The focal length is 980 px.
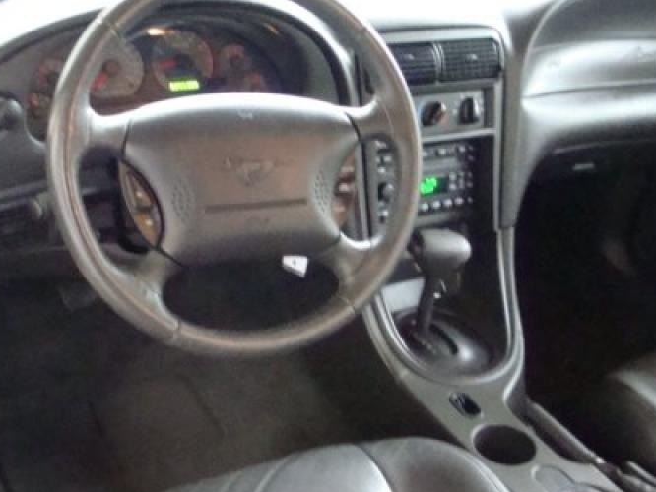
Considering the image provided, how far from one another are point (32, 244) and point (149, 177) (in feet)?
1.37

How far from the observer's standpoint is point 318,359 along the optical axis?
192 cm

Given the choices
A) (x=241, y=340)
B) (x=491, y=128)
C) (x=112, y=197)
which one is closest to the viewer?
(x=241, y=340)

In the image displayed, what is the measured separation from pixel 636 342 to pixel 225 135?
4.91 feet

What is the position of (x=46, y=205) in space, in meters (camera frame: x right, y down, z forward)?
(-0.41, -0.06, 1.41)

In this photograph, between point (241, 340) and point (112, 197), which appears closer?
point (241, 340)

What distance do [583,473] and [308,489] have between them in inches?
19.4

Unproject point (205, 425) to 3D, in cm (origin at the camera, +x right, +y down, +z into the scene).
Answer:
(-24, 36, 192)

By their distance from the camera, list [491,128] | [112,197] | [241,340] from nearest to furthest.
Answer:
[241,340], [112,197], [491,128]

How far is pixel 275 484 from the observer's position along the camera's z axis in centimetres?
120

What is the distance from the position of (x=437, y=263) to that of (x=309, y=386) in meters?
0.50

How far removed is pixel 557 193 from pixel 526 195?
0.42 ft

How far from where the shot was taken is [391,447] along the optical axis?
129 centimetres

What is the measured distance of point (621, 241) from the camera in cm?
249

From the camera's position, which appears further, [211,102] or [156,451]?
[156,451]

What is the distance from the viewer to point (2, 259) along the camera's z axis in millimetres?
1453

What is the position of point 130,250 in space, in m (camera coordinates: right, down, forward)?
(-0.29, 0.01, 1.41)

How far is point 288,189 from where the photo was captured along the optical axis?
1194 mm

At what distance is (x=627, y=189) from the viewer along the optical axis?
8.01 feet

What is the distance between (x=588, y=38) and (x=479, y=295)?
0.56 meters

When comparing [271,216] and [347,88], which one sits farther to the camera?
[347,88]

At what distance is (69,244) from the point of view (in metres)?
1.06

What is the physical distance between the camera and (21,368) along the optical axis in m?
1.89
